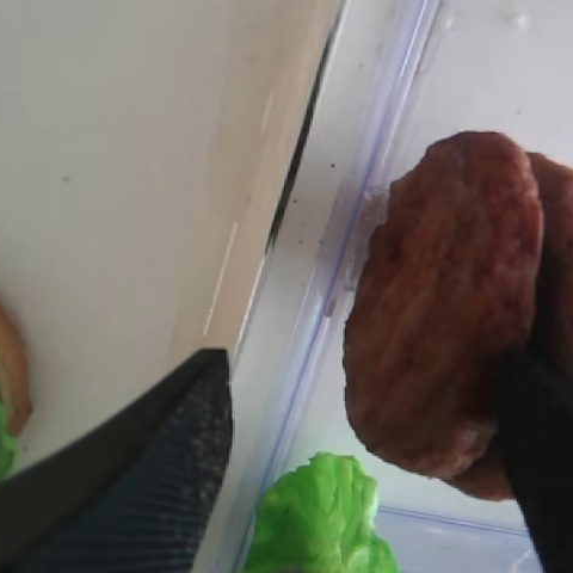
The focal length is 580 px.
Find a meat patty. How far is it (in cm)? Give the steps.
Location: (445, 289)
Endpoints: (398, 464), (495, 134)
Size in the image = √((495 - 398)² + (464 - 134)²) = 344 px
Physical size ≈ 7.5 cm
Depth = focal length × physical size / size in the image = 580 × 7.5 / 344 = 12.6 cm
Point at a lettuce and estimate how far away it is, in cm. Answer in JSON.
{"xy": [315, 516], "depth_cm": 21.9}
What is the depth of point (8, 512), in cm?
6.3
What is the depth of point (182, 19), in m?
0.170
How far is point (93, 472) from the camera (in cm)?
7.4
